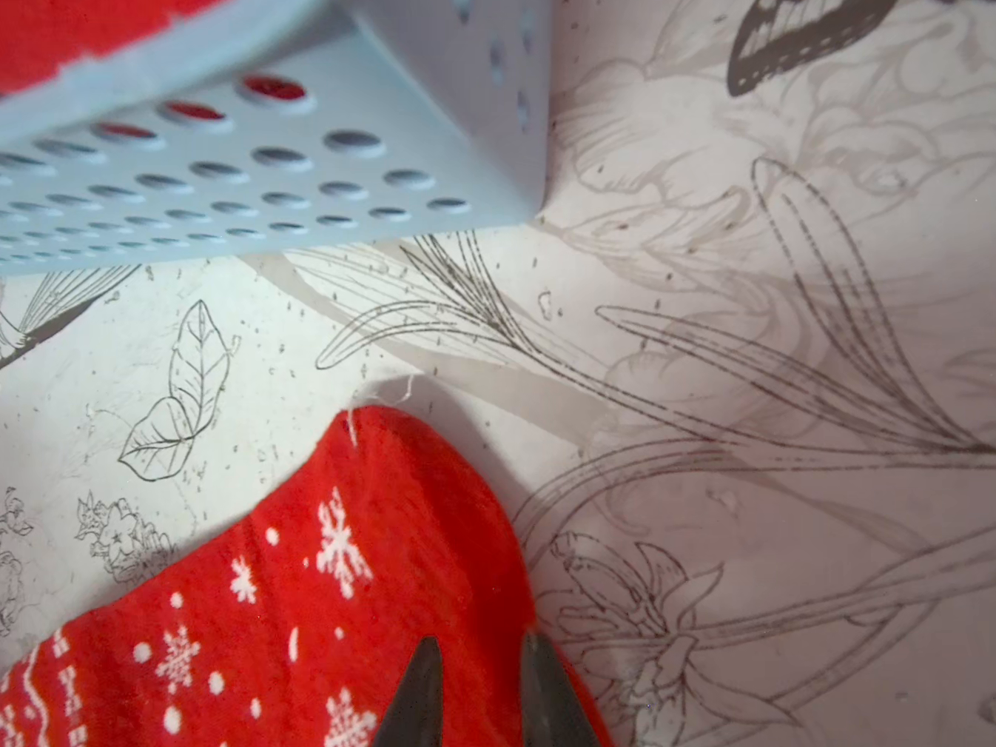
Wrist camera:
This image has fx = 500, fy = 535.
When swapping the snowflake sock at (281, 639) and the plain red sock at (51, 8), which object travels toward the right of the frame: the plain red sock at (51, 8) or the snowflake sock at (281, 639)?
the plain red sock
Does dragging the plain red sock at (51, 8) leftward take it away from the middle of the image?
yes
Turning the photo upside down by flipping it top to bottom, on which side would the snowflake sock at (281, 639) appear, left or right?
left
